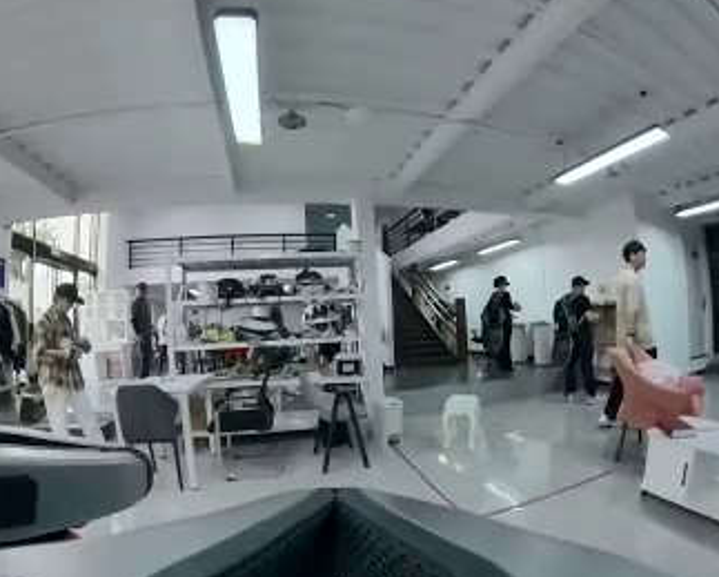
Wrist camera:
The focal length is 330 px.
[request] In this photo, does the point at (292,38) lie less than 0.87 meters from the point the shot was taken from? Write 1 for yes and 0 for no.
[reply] 0
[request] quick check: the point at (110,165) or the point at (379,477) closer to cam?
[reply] the point at (379,477)
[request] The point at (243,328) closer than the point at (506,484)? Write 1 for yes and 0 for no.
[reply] 0
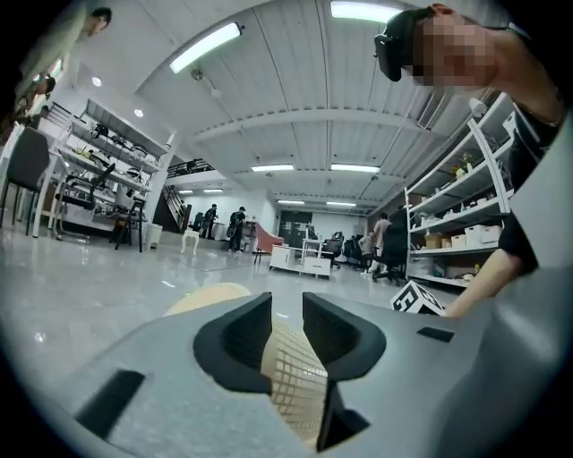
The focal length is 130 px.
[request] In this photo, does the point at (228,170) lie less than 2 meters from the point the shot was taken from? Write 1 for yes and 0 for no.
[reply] 0
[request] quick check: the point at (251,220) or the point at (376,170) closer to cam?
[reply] the point at (376,170)
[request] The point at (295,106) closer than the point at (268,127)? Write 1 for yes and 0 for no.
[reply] 1
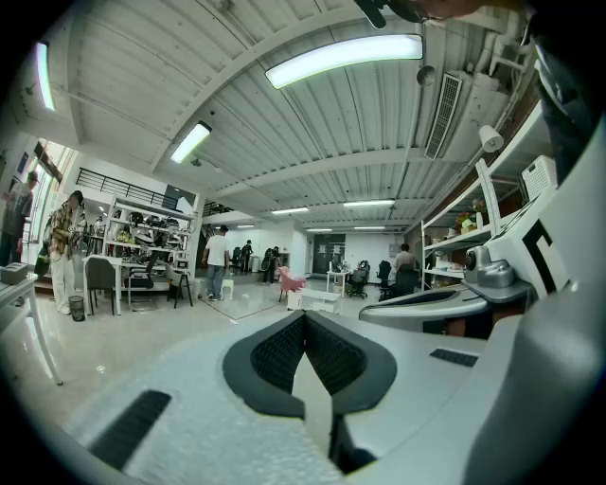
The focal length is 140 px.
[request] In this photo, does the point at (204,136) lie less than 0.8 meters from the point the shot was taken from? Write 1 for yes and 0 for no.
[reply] 0
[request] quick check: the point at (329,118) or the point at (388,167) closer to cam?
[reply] the point at (329,118)
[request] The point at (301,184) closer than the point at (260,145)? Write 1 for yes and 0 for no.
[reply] 0
